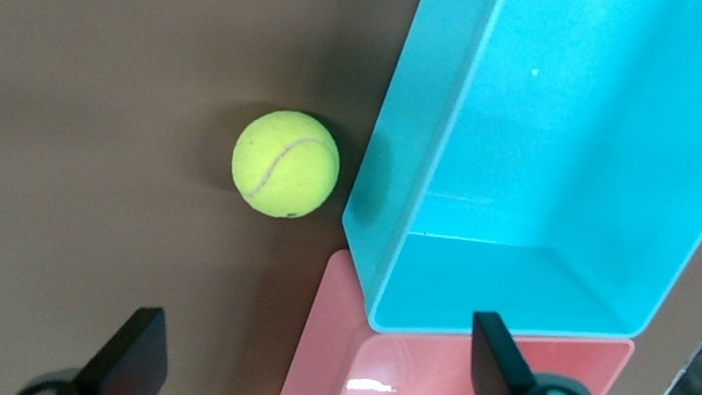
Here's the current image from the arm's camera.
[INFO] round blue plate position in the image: Not visible
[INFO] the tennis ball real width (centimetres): 6.5
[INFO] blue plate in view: False
